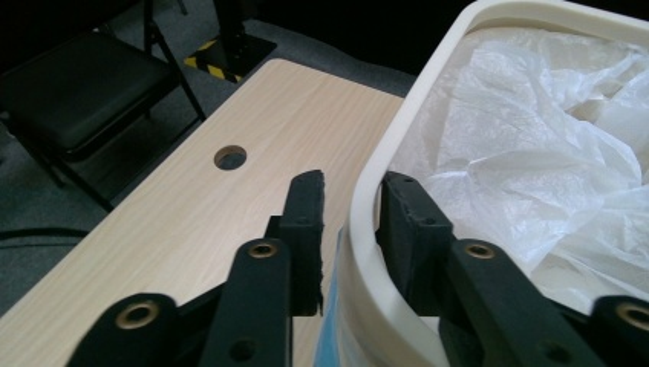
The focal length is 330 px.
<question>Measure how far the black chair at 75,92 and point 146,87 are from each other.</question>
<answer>They're about 177 mm apart.</answer>
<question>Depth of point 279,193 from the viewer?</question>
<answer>That's 461 mm.</answer>
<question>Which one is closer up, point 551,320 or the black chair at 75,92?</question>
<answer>Looks like point 551,320.</answer>
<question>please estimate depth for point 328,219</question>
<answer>Approximately 437 mm.</answer>
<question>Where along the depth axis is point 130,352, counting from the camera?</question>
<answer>Roughly 48 mm from the viewpoint.</answer>
